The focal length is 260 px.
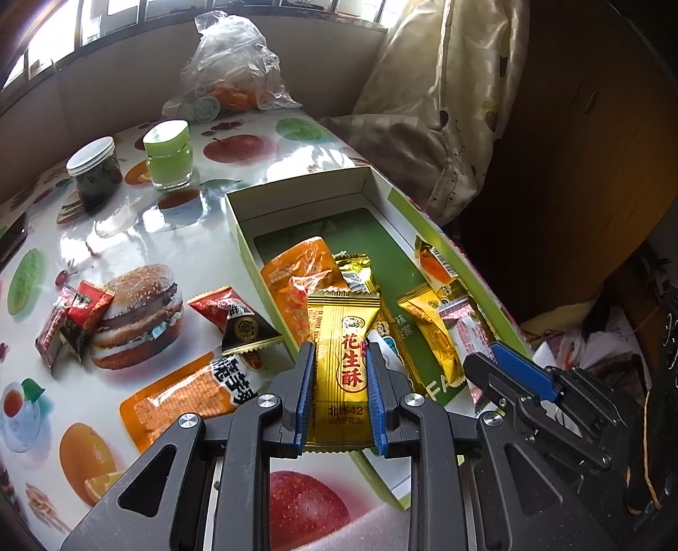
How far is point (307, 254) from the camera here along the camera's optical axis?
0.19 meters

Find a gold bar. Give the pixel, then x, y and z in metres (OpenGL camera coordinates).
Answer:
[342,364], at (0.002, -0.034, -0.109)

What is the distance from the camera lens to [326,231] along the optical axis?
0.23 m

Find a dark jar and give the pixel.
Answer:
(95, 173)

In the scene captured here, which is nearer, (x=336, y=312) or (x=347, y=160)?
(x=336, y=312)

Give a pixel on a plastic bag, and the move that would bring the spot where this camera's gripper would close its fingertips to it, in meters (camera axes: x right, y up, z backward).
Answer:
[233, 76], offset (-0.159, 0.353, -0.149)

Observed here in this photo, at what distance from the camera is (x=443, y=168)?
0.54 meters

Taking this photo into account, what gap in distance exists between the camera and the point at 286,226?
22.1 centimetres

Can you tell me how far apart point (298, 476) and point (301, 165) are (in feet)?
0.99

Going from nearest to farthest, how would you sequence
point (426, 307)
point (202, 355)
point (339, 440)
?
point (339, 440) → point (202, 355) → point (426, 307)

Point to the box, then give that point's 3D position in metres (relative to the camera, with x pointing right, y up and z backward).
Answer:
(296, 198), at (-0.037, 0.078, -0.227)

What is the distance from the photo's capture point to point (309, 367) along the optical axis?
0.326ft

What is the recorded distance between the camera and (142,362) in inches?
5.33

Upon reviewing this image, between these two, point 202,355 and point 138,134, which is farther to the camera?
point 138,134

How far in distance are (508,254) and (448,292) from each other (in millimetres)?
774

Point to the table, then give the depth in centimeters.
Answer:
(140, 221), 19.8 centimeters

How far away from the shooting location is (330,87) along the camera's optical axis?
0.52 metres

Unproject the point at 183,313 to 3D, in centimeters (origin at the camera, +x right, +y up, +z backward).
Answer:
(-11.0, -2.1, -16.3)

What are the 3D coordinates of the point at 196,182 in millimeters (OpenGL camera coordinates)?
(-154, 111, -240)

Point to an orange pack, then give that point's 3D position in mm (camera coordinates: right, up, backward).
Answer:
(296, 276), at (-28, 6, -181)

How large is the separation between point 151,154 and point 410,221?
0.27 meters

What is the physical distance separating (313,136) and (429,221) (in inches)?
9.14

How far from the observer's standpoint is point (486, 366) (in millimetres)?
126
